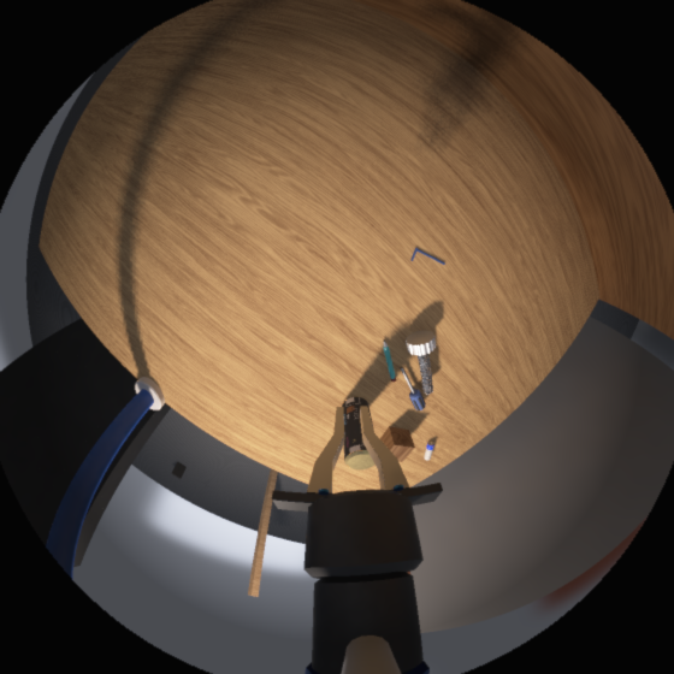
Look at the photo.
Is the screwdriver at (414, 394) farther from the camera than the hex key at (426, 255), or is it the other way around? Use a full sentence. -> In terms of distance to the camera, between the screwdriver at (414, 394) and the hex key at (426, 255) the larger belongs to the screwdriver.
The bolt at (423, 346) — depth? Use a full sentence. -> Looking through the camera, the bolt at (423, 346) is about 31.7 cm away.
Tell me if the can at (354, 436) is beyond 71 cm from the camera. Reply YES or NO. -> NO
Could you figure out which of the battery at (429, 449) and the pen at (389, 361) is farther away? Use a full sentence. -> Of the battery at (429, 449) and the pen at (389, 361), the more remote from the camera is the battery.
Which of these two is further from the camera: pixel (364, 313), the cube at (398, 442)? Use a full sentence. -> Between pixel (364, 313) and the cube at (398, 442), the greater distance from the camera belongs to the cube at (398, 442).
